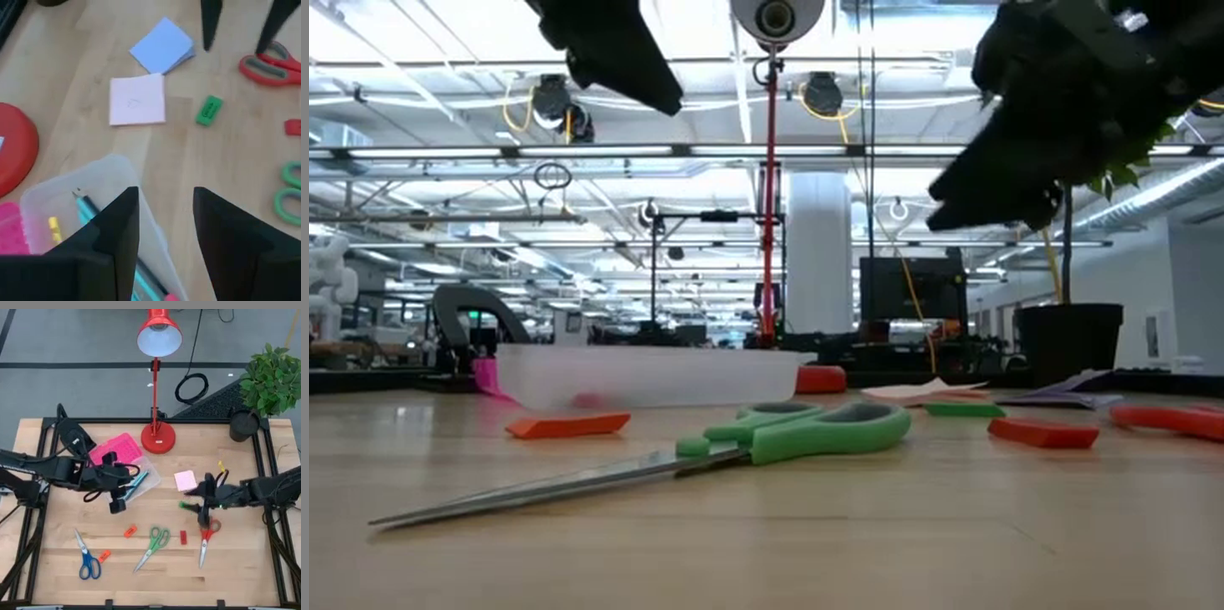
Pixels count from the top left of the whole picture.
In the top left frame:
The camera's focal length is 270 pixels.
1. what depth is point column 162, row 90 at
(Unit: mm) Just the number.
377
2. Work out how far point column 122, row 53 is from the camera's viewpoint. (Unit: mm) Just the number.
434
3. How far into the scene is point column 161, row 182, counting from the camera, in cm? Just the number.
33
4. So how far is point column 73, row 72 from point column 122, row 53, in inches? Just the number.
3
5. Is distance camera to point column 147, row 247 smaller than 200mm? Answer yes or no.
No
